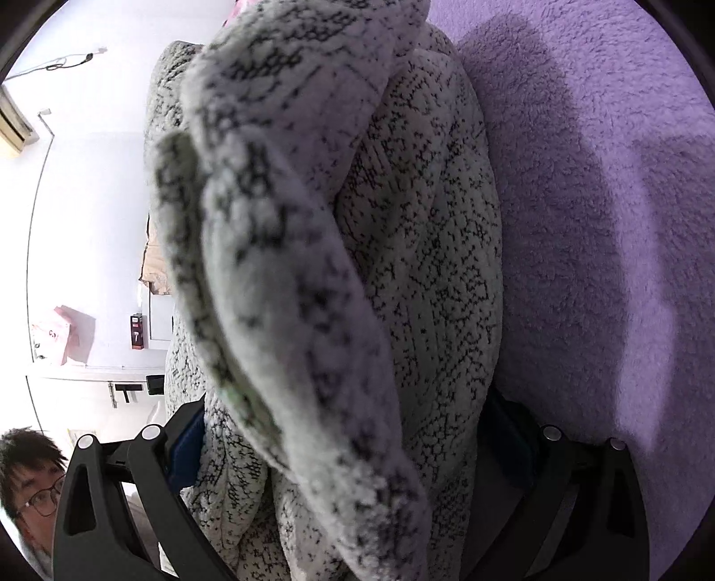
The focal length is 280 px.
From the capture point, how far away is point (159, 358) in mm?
1651

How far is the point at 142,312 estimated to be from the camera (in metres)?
1.512

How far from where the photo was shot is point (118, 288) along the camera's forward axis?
1391 mm

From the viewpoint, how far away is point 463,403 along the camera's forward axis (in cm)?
7.7

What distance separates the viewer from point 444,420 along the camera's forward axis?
77 millimetres

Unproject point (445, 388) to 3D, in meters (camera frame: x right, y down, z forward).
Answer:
(0.027, 0.027, 0.078)

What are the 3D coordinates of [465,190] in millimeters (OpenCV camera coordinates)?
(33, -33, 75)

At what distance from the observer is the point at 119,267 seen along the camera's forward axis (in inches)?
54.06

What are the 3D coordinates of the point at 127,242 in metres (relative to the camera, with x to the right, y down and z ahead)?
(-1.570, -0.398, 1.384)

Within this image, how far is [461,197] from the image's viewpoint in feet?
0.245

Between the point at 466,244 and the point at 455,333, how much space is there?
0.087 feet

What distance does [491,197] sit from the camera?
75mm

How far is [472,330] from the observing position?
78mm
